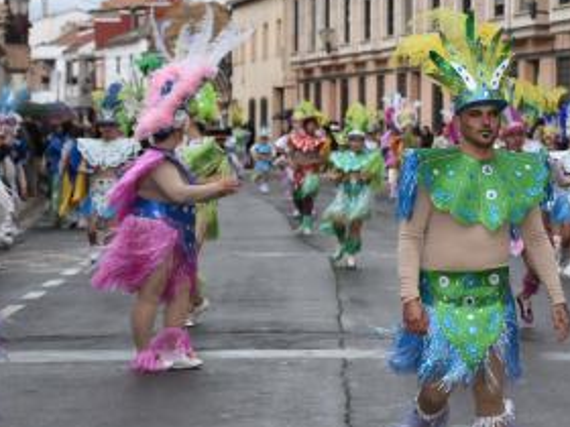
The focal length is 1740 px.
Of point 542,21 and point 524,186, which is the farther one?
point 542,21

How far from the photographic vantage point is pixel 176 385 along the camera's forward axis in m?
10.4

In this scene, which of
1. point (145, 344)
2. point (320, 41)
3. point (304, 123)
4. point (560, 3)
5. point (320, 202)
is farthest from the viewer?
point (320, 41)

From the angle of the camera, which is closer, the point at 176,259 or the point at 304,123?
the point at 176,259

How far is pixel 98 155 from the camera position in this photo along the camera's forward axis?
68.1ft

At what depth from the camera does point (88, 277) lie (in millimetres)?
17957

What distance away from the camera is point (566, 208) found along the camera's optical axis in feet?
57.5

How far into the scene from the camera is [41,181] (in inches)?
1496

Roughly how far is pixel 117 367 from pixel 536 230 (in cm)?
455

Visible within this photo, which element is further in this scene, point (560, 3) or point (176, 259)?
point (560, 3)

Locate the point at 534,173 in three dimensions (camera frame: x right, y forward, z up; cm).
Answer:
(105, 728, 17)

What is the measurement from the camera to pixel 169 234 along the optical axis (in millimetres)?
11305

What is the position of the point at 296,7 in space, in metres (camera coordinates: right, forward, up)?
(0.47, 74.69, 8.86)

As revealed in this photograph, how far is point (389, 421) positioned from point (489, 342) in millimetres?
2232

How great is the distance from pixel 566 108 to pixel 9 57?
5173cm

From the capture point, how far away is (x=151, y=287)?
11.3 metres

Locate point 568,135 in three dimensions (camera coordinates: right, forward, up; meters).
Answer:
(3.01, 18.36, 0.83)

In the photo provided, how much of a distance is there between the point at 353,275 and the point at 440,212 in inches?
424

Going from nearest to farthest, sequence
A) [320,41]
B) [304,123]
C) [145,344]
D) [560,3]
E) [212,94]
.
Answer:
[145,344]
[212,94]
[304,123]
[560,3]
[320,41]

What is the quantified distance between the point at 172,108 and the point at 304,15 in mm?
62331

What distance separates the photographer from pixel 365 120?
73.0 feet

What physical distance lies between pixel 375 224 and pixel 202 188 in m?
16.7

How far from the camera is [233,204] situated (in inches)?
1381
